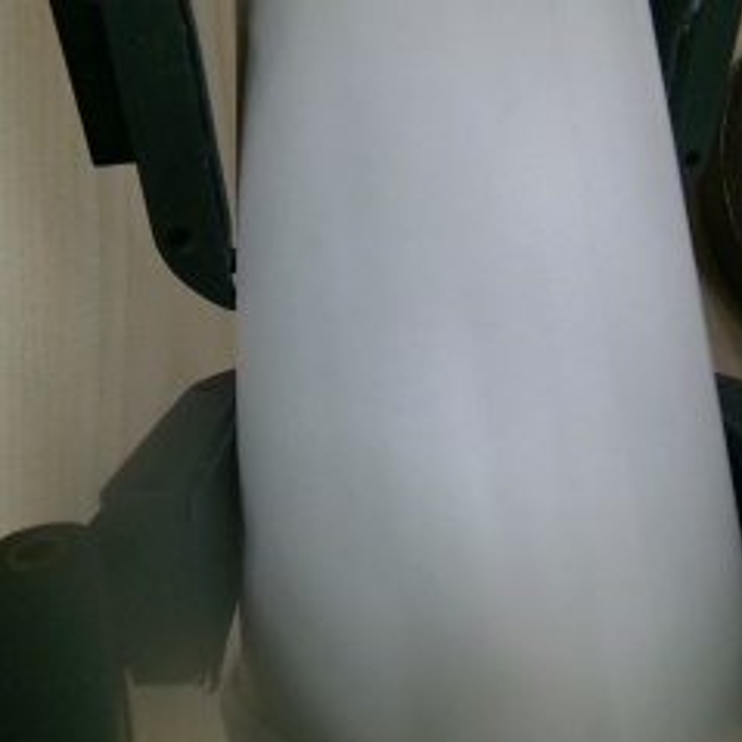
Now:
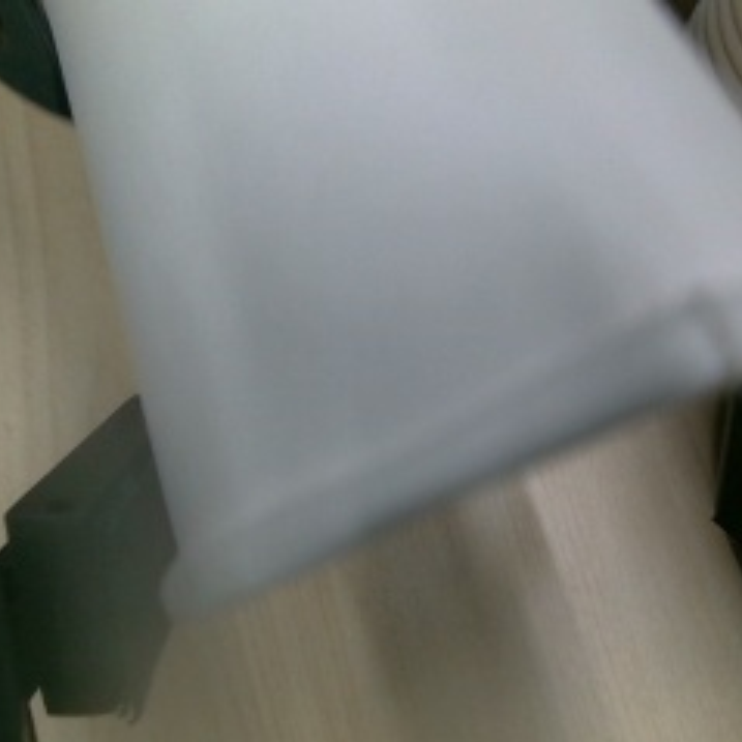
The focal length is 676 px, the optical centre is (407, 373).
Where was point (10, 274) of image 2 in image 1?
[95, 264]
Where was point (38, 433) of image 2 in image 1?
[110, 434]
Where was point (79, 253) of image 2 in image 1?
hidden
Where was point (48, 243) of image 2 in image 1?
[135, 236]
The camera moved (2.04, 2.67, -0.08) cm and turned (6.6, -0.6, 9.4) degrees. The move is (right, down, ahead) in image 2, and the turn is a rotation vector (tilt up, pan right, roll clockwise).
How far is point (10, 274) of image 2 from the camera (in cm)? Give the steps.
Same point in image 1: (95, 264)
Lens distortion: small
With the camera's turn undone = (95, 264) rotated by (-6.6, 0.6, -9.4) degrees = (99, 394)
Disparity in y = 394 - 274 = 120 px
Pixels from centre = 394 - 373 = 21 px
Depth = (focal length * move down - pixels from centre * move ahead) / disparity = (676 * 2.67 - 21 * (-0.08)) / 120 = (1804.92 - (-1.68)) / 120 = 1806.6 / 120 = 15.1 cm
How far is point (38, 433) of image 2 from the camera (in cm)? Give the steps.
Same point in image 1: (110, 434)
Lens distortion: small
With the camera's turn undone = (110, 434) rotated by (-6.6, 0.6, -9.4) degrees = (133, 561)
Disparity in y = 561 - 433 = 128 px
Pixels from centre = 561 - 373 = 188 px
Depth = (focal length * move down - pixels from centre * move ahead) / disparity = (676 * 2.67 - 188 * (-0.08)) / 128 = (1804.92 - (-15.04)) / 128 = 1819.96 / 128 = 14.2 cm
